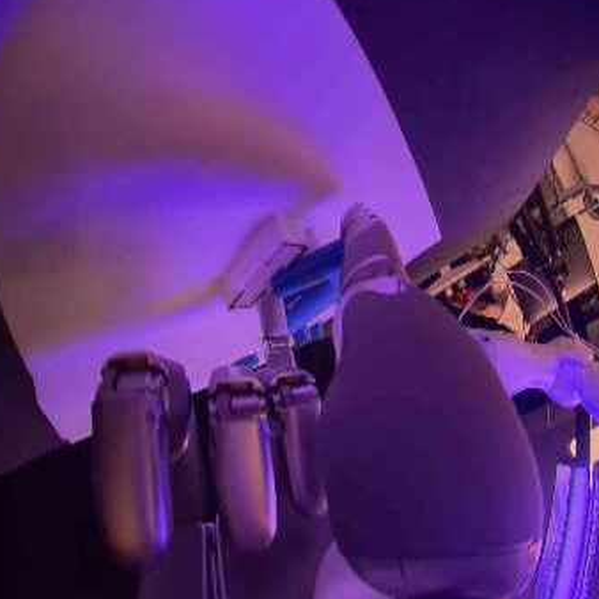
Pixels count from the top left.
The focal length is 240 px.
**Checking: how far is the spot at (x=360, y=119) from my camera right now? Round it. Say it as you would aloud.**
eight centimetres

**I need to know if the spot at (x=456, y=245) is closer than 86 centimetres to the camera. Return a boolean.**
true

**Seen from the camera, which is farther off, the spot at (x=458, y=208) or the spot at (x=443, y=167)?**
the spot at (x=458, y=208)

**whats closer to the camera the spot at (x=412, y=93) or the spot at (x=454, y=273)**
the spot at (x=412, y=93)

**Estimate the camera's range to the spot at (x=158, y=236). Round it. Say it as you would aloud.**
nine centimetres

**Distance of the spot at (x=458, y=208) relative to the spot at (x=360, y=119)? Round it. Say it as you would aloud.**
twenty-one centimetres

